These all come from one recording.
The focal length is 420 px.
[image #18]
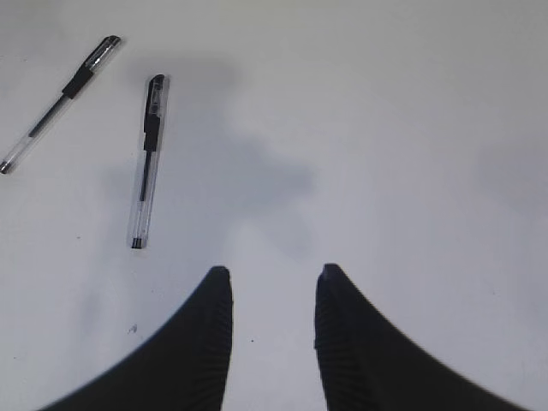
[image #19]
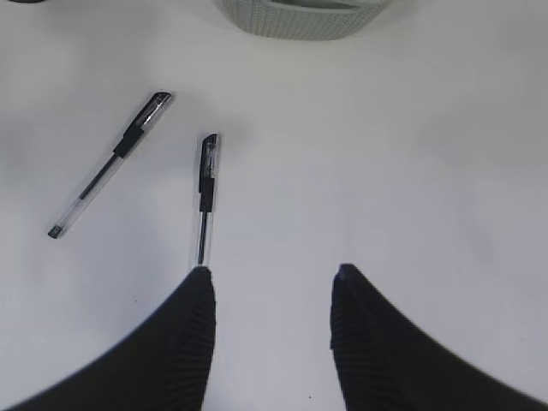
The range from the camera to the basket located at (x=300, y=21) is 33.2 centimetres.
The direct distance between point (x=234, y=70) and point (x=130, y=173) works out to 12.8 centimetres.
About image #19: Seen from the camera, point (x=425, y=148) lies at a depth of 39.0 centimetres.
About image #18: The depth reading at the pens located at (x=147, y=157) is 35.7 centimetres.
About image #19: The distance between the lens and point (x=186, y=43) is 37.4 centimetres.
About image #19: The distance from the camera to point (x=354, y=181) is 37.9 centimetres.
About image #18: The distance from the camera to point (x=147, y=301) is 34.0 centimetres.
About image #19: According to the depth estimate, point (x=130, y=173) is 35.6 centimetres from the camera.
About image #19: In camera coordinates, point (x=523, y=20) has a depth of 41.8 centimetres.
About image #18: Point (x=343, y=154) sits 36.7 centimetres from the camera.
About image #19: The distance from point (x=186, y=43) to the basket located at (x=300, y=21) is 10.8 centimetres.
